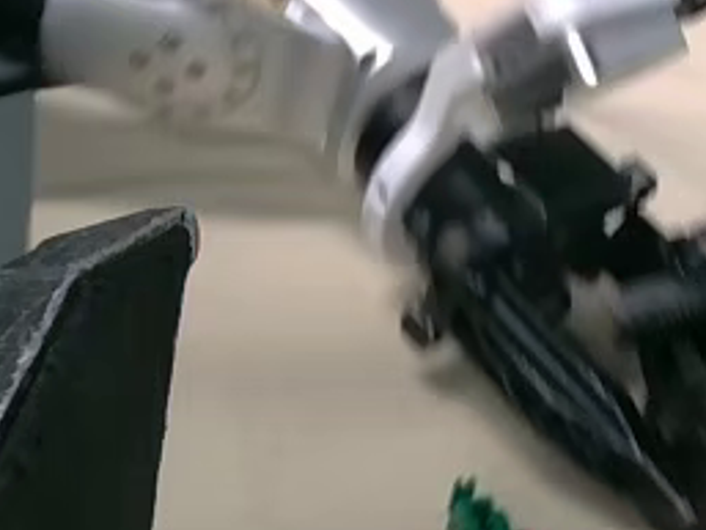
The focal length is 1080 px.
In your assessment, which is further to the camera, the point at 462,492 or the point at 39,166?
the point at 39,166

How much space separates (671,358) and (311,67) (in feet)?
0.45

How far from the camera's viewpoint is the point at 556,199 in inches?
10.37

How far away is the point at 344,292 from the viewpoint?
315 mm

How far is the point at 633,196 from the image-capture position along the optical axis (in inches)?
10.52

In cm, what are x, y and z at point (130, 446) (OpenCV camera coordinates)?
(-1.7, 1.4, 8.8)

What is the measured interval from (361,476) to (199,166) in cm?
13.8

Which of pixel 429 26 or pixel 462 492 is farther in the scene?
pixel 429 26

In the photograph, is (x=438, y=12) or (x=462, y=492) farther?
(x=438, y=12)

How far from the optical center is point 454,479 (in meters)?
0.26

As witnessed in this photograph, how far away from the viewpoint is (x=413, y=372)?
11.46 inches

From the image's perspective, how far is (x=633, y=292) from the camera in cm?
22.3

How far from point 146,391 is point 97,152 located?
0.924 ft

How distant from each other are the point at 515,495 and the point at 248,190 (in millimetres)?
141

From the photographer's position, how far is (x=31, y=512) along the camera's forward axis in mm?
70

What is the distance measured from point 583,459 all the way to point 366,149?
0.11 meters

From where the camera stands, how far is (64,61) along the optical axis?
1.036ft

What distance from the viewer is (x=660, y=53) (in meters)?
0.26

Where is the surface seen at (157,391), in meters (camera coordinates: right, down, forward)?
(-0.016, 0.011, 0.097)

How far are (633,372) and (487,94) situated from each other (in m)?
0.08

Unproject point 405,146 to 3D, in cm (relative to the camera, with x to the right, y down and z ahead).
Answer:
(1.5, -3.0, 28.1)
